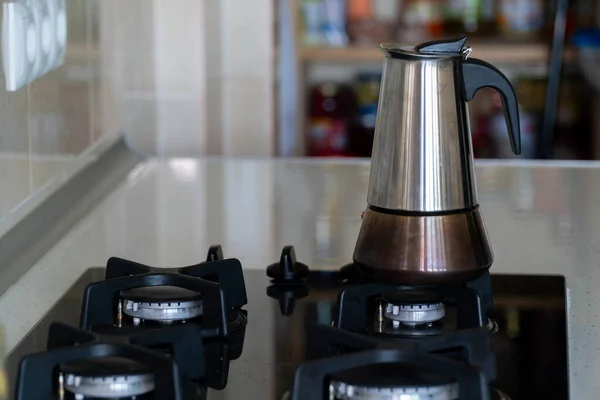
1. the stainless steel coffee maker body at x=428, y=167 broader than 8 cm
yes
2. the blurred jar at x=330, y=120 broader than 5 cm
yes
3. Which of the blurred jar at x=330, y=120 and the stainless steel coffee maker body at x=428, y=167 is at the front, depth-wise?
stainless steel coffee maker body
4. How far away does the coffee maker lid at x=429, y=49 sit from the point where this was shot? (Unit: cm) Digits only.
135.9
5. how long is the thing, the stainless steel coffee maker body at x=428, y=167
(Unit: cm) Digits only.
20.5
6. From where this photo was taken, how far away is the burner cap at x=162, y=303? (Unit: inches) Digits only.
52.6
